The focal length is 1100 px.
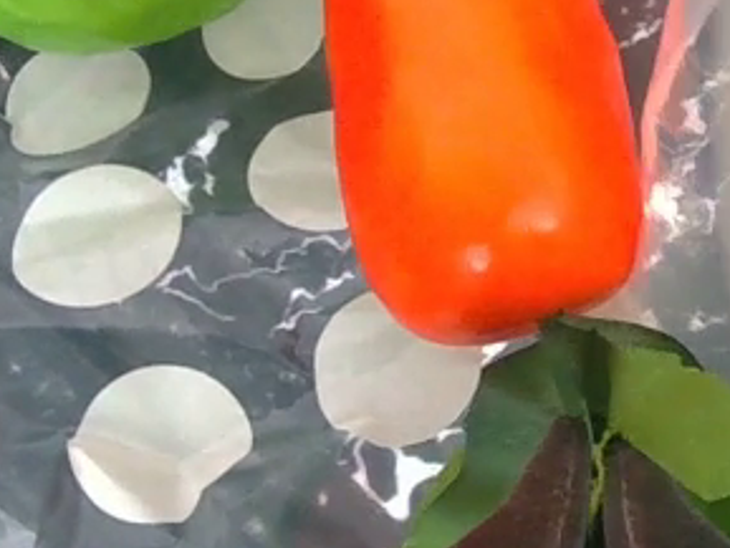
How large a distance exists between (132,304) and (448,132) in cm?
15.1

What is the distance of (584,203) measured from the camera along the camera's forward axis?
5.75 inches

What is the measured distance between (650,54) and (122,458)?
171mm

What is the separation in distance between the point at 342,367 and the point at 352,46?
126mm

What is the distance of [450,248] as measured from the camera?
148 millimetres

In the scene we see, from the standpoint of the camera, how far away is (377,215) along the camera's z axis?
156mm

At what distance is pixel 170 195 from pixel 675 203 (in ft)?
0.378

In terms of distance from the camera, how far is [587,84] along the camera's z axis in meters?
0.152

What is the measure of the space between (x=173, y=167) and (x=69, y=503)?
0.103m

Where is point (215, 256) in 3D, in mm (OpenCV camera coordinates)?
(-33, -4, 270)

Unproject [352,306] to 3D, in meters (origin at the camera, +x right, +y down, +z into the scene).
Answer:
(-0.002, 0.008, 0.267)

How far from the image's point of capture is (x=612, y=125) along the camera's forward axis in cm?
15.3

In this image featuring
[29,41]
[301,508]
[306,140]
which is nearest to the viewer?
[29,41]

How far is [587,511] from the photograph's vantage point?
0.107 metres

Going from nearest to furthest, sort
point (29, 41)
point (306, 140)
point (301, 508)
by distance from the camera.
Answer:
1. point (29, 41)
2. point (306, 140)
3. point (301, 508)

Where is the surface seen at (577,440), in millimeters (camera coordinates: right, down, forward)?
(25, 20, 129)

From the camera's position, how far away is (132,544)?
1.021 ft

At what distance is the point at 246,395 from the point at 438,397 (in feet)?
0.162

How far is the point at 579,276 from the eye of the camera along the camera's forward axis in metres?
0.149

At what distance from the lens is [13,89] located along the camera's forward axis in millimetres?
266

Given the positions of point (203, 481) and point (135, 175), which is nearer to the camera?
point (135, 175)

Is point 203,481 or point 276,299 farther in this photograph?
point 203,481
